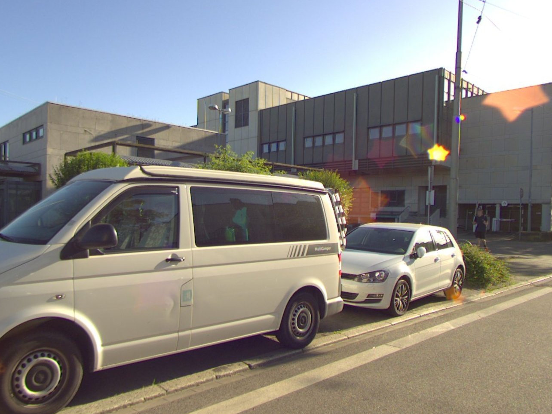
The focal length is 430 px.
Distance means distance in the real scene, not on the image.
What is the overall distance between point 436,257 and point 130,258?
626 centimetres

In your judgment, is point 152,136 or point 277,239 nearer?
point 277,239

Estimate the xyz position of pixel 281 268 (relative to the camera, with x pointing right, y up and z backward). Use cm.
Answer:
(5, -66, -482)

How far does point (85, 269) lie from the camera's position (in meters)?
3.26

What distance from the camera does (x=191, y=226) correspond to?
160 inches

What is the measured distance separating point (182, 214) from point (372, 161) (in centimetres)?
3965

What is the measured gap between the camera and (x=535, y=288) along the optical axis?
10.6 m

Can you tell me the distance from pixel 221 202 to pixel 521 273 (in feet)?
38.5

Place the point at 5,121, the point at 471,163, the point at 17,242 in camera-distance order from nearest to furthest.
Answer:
the point at 17,242 < the point at 5,121 < the point at 471,163

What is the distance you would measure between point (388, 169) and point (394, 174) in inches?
33.7

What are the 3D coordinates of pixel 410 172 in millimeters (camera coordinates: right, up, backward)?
(12904, 3179, -43480)

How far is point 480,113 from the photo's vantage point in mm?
39492

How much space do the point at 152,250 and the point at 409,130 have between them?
157ft

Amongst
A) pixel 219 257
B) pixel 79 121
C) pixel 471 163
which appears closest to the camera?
pixel 219 257

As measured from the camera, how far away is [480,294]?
374 inches

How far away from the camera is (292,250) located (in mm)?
4936

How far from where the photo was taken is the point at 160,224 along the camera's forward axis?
4.34 m

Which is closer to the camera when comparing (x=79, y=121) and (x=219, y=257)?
(x=219, y=257)

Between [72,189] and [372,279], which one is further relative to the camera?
[372,279]

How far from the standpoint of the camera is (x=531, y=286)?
10.9 m

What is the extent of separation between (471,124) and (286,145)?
60.4ft

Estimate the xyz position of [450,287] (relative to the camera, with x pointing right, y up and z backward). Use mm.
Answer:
(3481, -1575, -9093)

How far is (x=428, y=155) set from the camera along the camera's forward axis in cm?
3854
